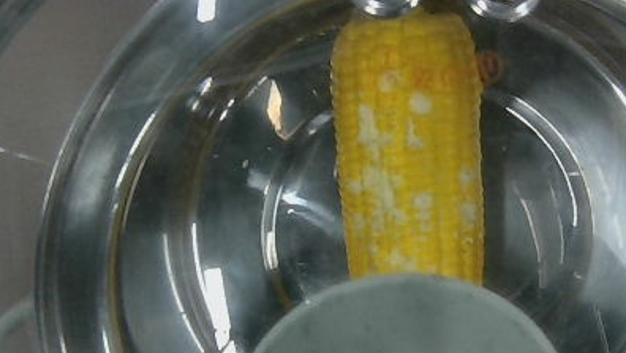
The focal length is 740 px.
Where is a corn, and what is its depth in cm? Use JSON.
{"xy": [407, 87], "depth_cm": 23.0}
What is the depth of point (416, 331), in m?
0.15
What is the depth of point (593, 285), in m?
0.30
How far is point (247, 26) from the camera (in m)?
0.22
